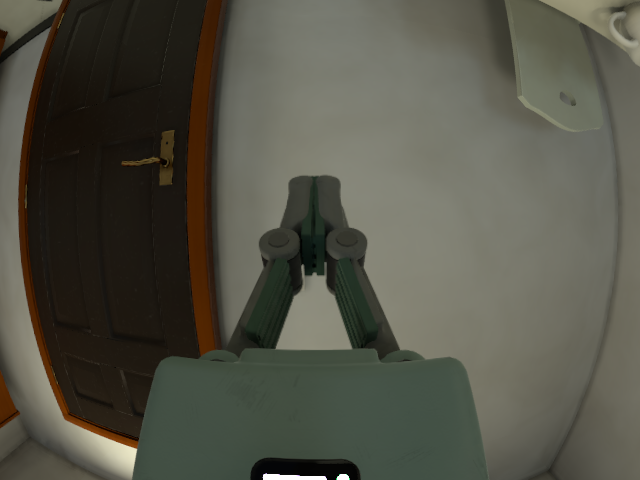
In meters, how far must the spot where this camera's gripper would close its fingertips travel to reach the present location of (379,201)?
0.69

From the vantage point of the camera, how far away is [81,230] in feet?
2.28

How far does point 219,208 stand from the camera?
2.614ft

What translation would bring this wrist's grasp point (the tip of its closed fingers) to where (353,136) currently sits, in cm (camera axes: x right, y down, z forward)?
(9.8, -28.2, 64.3)

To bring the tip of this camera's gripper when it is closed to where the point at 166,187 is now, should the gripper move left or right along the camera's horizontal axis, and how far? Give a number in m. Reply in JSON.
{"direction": "left", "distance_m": 0.409}

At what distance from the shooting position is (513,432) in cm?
87.6

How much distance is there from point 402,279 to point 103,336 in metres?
0.99

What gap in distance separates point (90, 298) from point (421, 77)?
1.28 m

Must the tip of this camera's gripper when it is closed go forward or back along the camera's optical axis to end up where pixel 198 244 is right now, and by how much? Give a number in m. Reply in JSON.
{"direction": "forward", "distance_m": 0.545}

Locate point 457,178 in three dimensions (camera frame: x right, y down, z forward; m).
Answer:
(0.417, -0.186, 0.787)

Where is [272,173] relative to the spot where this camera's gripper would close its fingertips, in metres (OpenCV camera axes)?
(-0.132, -0.174, 0.653)

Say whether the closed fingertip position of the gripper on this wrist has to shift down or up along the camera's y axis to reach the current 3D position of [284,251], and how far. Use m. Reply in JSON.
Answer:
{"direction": "down", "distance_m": 0.017}

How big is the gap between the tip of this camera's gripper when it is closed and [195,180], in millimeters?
631

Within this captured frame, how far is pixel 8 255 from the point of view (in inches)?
32.02

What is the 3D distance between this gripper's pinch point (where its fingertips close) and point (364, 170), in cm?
68.9

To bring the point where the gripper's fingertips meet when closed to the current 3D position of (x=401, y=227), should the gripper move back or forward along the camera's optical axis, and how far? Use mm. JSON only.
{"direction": "forward", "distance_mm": 665}

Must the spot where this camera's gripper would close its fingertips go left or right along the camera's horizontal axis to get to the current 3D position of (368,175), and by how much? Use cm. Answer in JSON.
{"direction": "right", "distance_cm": 13.9}

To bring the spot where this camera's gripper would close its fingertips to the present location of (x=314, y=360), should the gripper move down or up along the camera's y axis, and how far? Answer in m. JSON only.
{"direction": "down", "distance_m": 0.040}

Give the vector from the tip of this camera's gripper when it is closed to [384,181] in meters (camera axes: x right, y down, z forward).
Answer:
(0.186, -0.153, 0.654)

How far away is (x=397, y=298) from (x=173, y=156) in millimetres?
752
